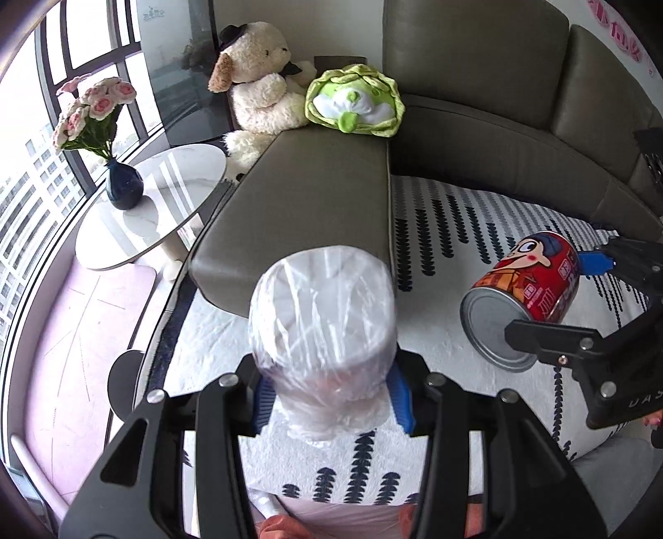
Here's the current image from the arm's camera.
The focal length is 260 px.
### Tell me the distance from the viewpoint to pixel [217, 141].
~644 millimeters

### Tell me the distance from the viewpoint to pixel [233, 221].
~362 millimeters

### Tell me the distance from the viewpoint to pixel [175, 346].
~380 millimeters

